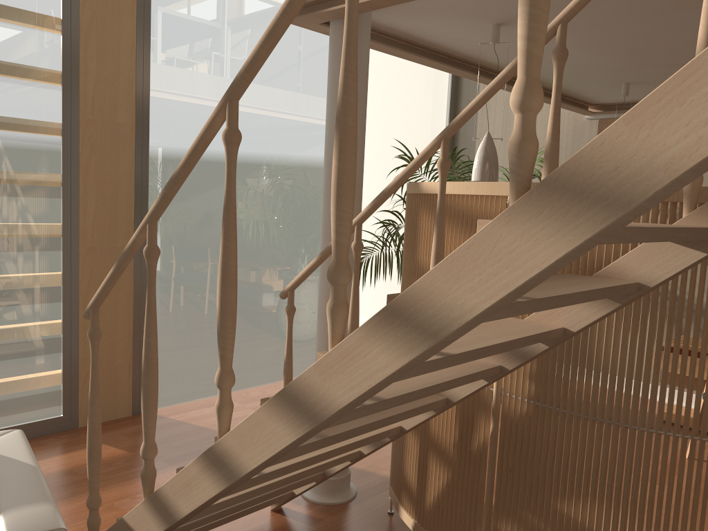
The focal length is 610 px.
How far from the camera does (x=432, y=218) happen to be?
2600 mm

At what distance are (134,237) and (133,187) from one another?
7.43 ft

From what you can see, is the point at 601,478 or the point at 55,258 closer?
the point at 601,478

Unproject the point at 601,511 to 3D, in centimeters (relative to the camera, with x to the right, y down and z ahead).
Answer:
(83, 83, 206)

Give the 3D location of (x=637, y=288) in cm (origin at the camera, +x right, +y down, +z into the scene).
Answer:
(82, 7, 176)

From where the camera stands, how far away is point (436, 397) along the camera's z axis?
7.36 ft

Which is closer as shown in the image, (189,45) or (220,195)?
(189,45)

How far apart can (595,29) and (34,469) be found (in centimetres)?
319

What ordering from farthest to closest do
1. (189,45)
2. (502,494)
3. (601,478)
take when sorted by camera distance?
(189,45)
(502,494)
(601,478)

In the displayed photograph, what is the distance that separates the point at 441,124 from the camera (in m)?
6.36

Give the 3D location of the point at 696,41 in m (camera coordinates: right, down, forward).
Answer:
(1.82, -1.19, 3.26)

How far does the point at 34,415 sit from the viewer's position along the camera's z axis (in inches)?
148

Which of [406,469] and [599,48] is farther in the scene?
[599,48]

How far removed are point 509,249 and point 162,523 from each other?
4.79ft

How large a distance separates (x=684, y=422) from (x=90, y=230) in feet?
11.2

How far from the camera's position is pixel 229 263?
5.28 ft

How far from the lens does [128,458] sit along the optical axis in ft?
11.6

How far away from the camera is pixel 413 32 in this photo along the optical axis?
3370mm

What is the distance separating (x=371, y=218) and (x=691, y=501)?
11.2 feet

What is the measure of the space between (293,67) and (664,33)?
9.01 ft

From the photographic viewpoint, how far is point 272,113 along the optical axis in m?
4.81

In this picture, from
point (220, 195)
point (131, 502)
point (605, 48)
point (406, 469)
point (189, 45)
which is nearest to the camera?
point (406, 469)

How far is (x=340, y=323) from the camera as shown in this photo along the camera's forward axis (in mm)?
1329
